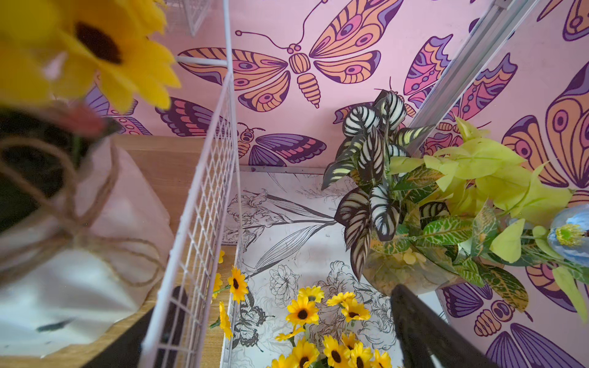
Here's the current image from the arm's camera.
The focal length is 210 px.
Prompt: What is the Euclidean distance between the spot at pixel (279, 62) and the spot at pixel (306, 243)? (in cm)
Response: 32.5 centimeters

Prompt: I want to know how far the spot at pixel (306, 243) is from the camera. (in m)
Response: 0.423 meters

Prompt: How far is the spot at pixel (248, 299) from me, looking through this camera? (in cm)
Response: 35.0 centimeters

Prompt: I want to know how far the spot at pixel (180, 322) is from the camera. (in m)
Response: 0.090 meters

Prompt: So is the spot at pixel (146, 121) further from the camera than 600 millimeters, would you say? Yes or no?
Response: no

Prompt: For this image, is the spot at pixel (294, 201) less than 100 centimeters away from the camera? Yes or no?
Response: yes

